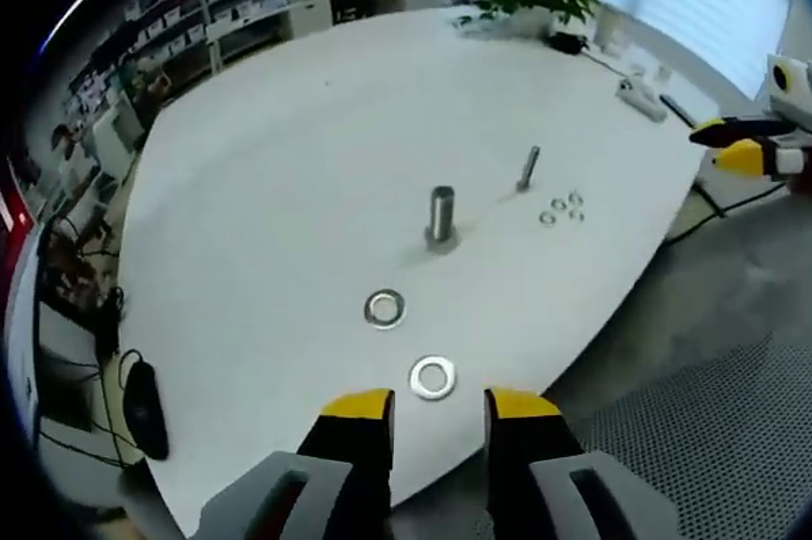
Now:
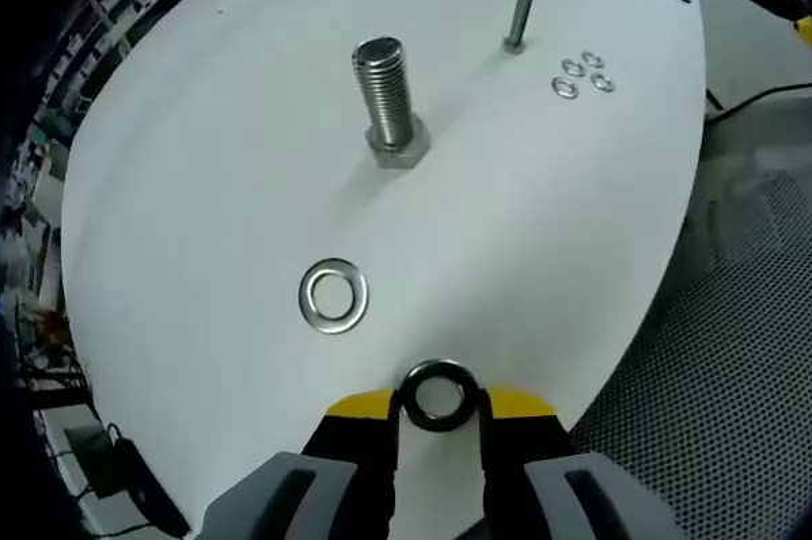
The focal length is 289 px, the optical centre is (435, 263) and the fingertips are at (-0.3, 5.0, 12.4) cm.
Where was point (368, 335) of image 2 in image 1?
[403, 334]
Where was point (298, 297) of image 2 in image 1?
[364, 306]
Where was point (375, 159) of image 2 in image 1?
[426, 243]
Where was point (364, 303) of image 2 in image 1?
[404, 317]
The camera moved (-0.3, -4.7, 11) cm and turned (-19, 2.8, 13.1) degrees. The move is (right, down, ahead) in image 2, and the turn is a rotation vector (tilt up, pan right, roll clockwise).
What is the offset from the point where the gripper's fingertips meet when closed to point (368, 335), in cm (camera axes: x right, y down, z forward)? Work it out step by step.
Same point in image 1: (403, 334)
Lens distortion: small
Without the rotation = (403, 334) rotated by (19, -2.8, -13.1) degrees = (395, 245)
Shift in y = 245 - 335 = -90 px
Pixels from centre = 245 - 263 = -18 px
Depth = (focal length * move down - pixels from centre * move ahead) / shift = (289 * (-4.7) - (-18) * 11) / (-90) = (-1358.3 - (-198)) / (-90) = -1160.3 / (-90) = 12.9 cm
Right of the camera ≈ -3.1 cm
Down from the camera ≈ 3.4 cm
Offset = (right, down, depth) - fingertips = (-3.1, 3.4, 12.9) - (-0.3, 5.0, 12.4) = (-2.8, -1.6, 0.5) cm
If I closed now, would that point be between the fingertips? maybe
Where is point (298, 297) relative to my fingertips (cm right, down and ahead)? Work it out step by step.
Same point in image 1: (364, 306)
Lens distortion: small
Without the rotation = (364, 306) rotated by (19, -2.8, -13.1) degrees = (350, 227)
Shift in y = 227 - 297 = -70 px
Pixels from centre = 227 - 263 = -36 px
Depth = (focal length * move down - pixels from centre * move ahead) / shift = (289 * (-4.7) - (-36) * 11) / (-70) = (-1358.3 - (-396)) / (-70) = -962.3 / (-70) = 13.7 cm
Right of the camera ≈ -7.1 cm
Down from the camera ≈ 1.8 cm
Offset = (right, down, depth) - fingertips = (-7.1, 1.8, 13.7) - (-0.3, 5.0, 12.4) = (-6.8, -3.2, 1.3) cm
If I closed now, would that point be between the fingertips? no
